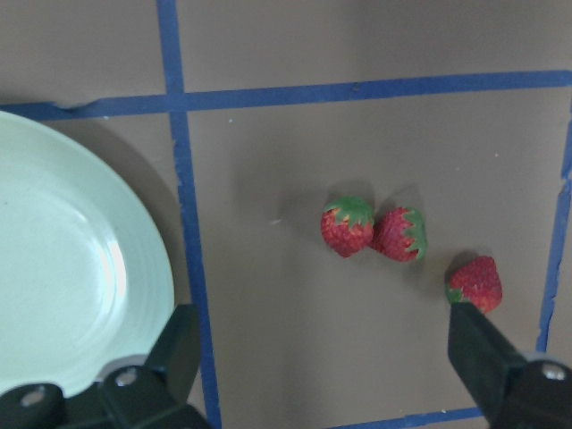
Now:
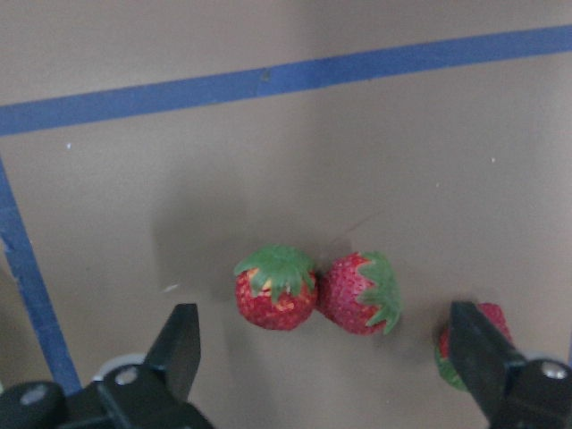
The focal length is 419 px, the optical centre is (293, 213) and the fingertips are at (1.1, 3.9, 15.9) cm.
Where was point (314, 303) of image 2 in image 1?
[371, 236]
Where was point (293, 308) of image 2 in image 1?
[361, 235]
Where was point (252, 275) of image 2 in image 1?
[336, 212]
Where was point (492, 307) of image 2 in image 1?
[488, 259]
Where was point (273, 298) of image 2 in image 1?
[350, 226]
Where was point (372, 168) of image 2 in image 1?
[416, 153]
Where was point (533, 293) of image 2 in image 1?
[518, 253]
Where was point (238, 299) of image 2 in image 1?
[322, 228]
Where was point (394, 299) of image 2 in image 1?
[424, 237]
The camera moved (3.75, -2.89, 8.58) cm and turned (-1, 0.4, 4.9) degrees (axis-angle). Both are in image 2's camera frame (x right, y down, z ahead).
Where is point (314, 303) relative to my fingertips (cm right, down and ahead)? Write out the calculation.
Match in image 1: (371, 236)
Lens distortion: small
With the camera's turn undone = (371, 236) rotated by (1, -0.4, -4.9) degrees = (369, 222)
Disparity in y = 222 - 303 = -81 px
Pixels from centre = 222 - 213 = 9 px
Depth = (focal length · move down - pixels from centre · move ahead) / disparity = (419 · (-2.89) - 9 · 8.58) / (-81) = (-1210.91 - 77.22) / (-81) = -1288.13 / (-81) = 15.9 cm
Right of the camera = (x - centre x) · depth / focal length = (314 - 293) · 15.9 / 419 = 0.8 cm
Down from the camera = (y - centre y) · depth / focal length = (303 - 213) · 15.9 / 419 = 3.4 cm
From the fingertips = (right, down, depth) - fingertips = (0.8, 3.4, 15.9) - (1.1, 3.9, 15.9) = (-0.3, -0.5, 0.0) cm
If I closed now, would that point be between the fingertips? yes
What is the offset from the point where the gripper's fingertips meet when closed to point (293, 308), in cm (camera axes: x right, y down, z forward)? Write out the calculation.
Match in image 1: (361, 235)
Lens distortion: small
With the camera's turn undone = (361, 235) rotated by (1, -0.4, -4.9) degrees = (359, 222)
Disparity in y = 222 - 308 = -86 px
Pixels from centre = 222 - 213 = 9 px
Depth = (focal length · move down - pixels from centre · move ahead) / disparity = (419 · (-2.89) - 9 · 8.58) / (-86) = (-1210.91 - 77.22) / (-86) = -1288.13 / (-86) = 15.0 cm
Right of the camera = (x - centre x) · depth / focal length = (293 - 293) · 15.0 / 419 = 0.0 cm
Down from the camera = (y - centre y) · depth / focal length = (308 - 213) · 15.0 / 419 = 3.4 cm
From the fingertips = (right, down, depth) - fingertips = (0.0, 3.4, 15.0) - (1.1, 3.9, 15.9) = (-1.1, -0.5, -0.9) cm
If I closed now, would that point be between the fingertips? yes
